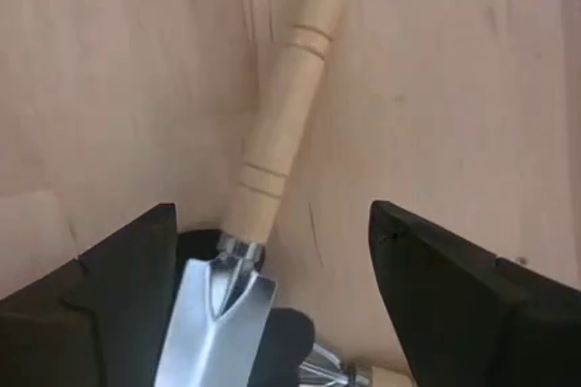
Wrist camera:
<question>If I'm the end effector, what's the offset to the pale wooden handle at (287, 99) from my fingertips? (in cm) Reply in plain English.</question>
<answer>Head 0.8 cm to the right, 1.6 cm up and 5.7 cm forward.</answer>
